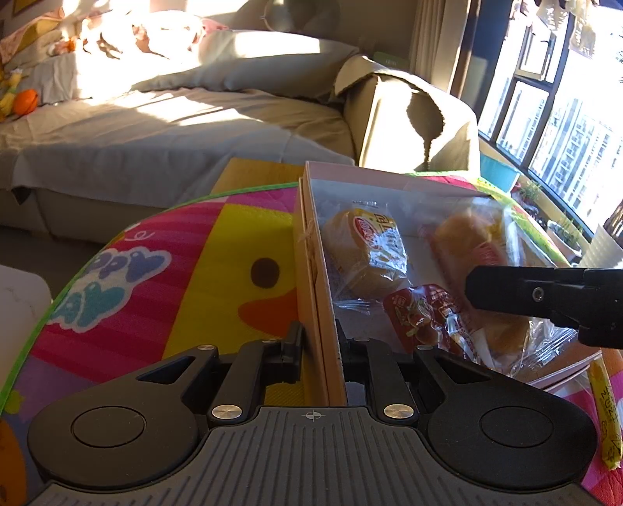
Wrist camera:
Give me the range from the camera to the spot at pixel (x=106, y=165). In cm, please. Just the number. 60
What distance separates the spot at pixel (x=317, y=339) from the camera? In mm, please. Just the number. 112
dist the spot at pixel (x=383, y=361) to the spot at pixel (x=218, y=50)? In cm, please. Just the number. 127
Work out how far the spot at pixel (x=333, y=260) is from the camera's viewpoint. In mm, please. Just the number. 199
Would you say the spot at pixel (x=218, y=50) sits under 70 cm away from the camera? No
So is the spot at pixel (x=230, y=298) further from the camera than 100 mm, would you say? Yes
